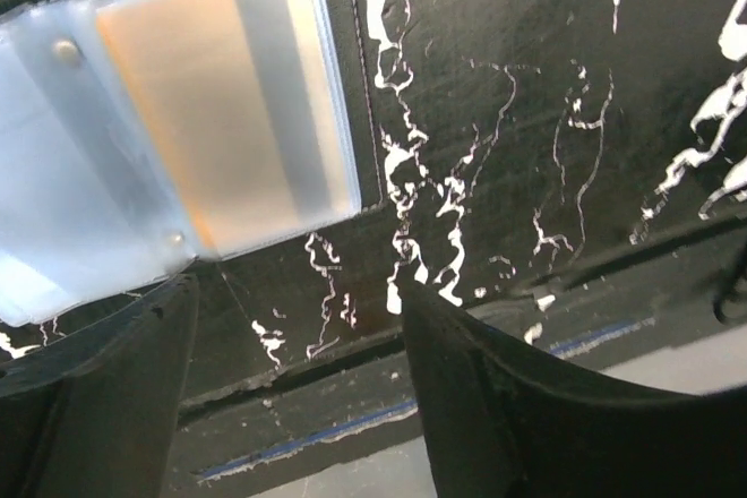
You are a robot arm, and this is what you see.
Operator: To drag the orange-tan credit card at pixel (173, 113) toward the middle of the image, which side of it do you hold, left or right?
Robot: right
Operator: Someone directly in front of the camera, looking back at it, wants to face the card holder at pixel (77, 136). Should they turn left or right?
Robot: right
